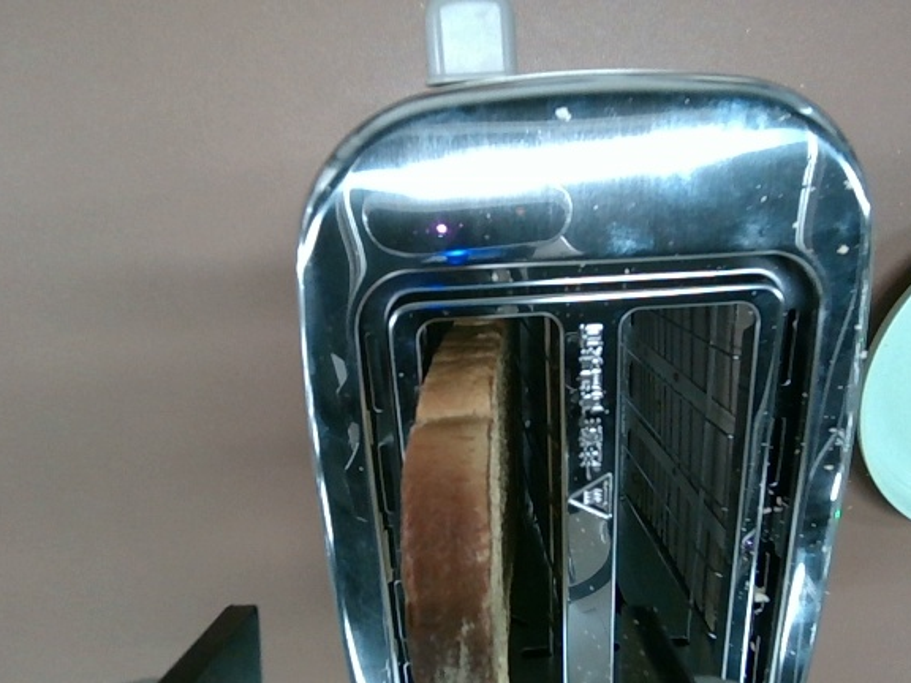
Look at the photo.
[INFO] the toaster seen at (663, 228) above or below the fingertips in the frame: above
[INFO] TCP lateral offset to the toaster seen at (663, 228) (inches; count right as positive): +2
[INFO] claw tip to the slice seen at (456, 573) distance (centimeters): 5
